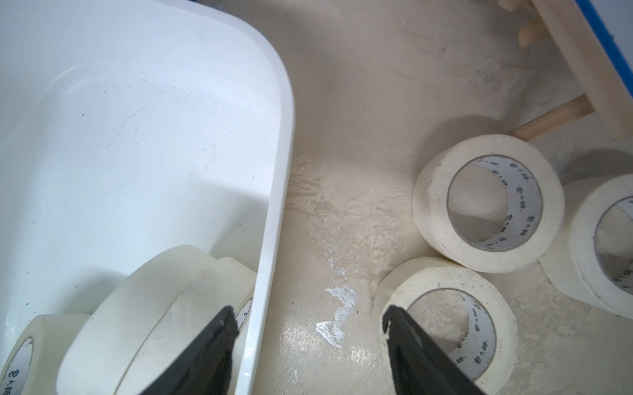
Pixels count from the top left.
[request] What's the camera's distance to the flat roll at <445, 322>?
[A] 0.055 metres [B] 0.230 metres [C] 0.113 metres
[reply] B
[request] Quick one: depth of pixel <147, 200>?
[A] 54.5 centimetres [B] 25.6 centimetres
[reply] B
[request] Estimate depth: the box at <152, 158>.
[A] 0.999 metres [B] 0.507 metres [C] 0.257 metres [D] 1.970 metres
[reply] C
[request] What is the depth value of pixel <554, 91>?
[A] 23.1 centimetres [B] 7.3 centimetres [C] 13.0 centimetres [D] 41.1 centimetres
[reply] A
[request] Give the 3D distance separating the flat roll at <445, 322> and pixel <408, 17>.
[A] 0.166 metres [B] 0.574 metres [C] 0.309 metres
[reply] C
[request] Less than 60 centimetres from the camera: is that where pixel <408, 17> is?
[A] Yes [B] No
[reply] A
